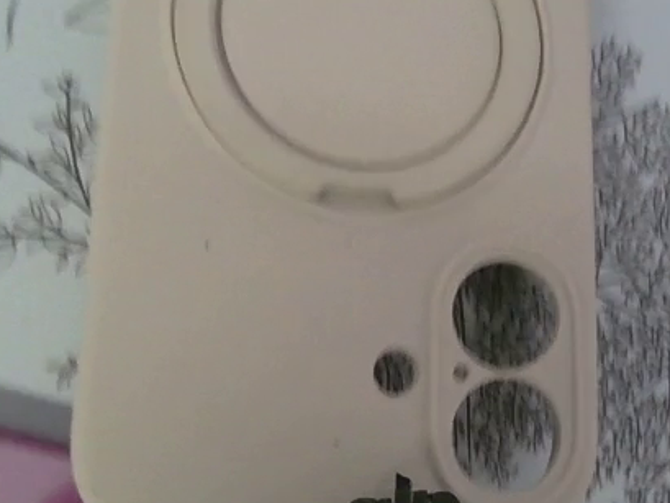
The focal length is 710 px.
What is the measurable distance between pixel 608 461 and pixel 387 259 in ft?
0.188

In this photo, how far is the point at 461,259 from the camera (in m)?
0.103

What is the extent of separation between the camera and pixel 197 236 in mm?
98

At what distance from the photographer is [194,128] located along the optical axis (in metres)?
0.100

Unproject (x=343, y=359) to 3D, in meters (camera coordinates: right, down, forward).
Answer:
(0.001, 0.015, 0.098)

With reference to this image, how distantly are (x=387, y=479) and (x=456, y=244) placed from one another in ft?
0.114

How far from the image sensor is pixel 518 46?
0.360 feet

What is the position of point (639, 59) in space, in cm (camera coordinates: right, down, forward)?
(5.7, -3.6, 12.9)

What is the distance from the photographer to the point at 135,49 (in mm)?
102

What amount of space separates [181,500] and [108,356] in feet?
0.070

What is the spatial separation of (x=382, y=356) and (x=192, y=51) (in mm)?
51

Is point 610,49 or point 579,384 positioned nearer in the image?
point 579,384

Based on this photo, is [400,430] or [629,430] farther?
[629,430]

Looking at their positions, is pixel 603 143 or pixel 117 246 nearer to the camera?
pixel 117 246

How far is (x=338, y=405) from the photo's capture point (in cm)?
9.7

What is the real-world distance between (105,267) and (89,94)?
0.126ft

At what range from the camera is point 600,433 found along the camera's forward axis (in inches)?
4.72

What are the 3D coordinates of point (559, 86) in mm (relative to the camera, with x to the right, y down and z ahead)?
(36, -26, 110)

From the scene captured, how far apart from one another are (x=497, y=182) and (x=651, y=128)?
0.043 m

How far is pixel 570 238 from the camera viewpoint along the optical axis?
0.348 feet

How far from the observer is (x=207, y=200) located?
9.9cm
